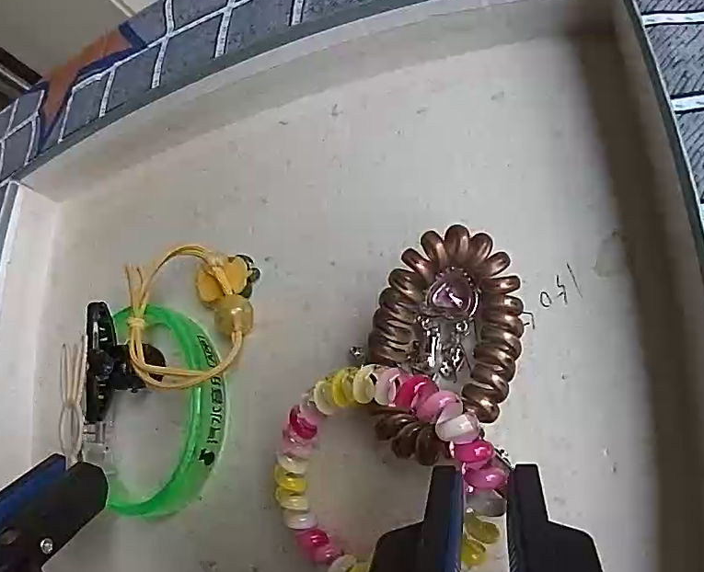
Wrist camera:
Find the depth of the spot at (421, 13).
179 millimeters.

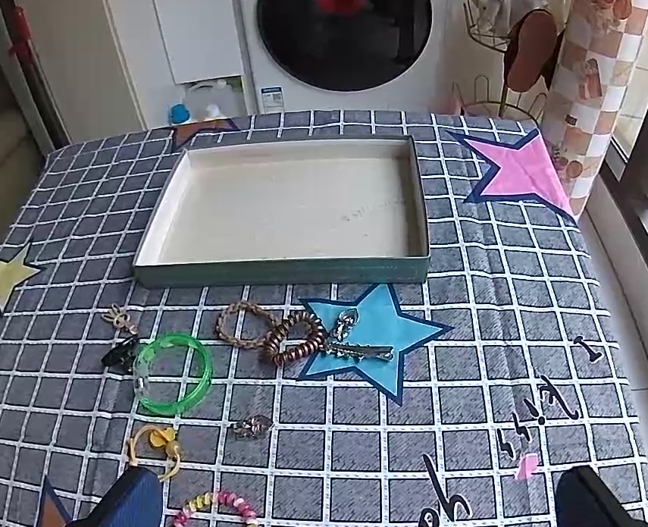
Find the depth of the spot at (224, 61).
1403 millimeters.

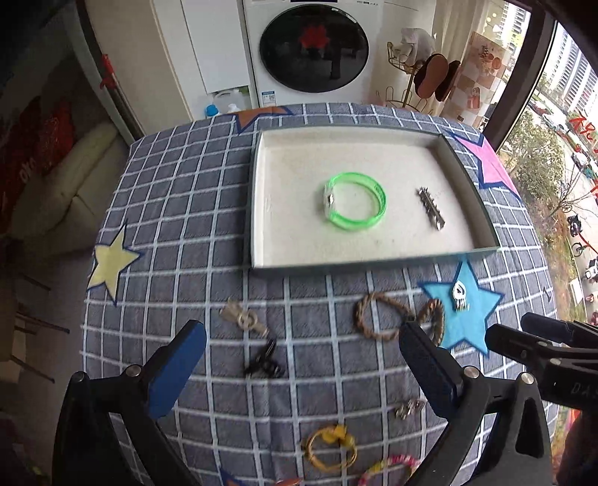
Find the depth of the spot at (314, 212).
269 millimeters.

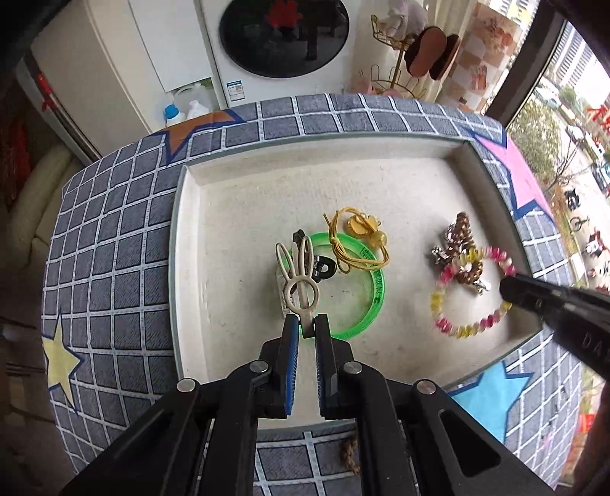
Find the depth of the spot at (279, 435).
140 millimeters.

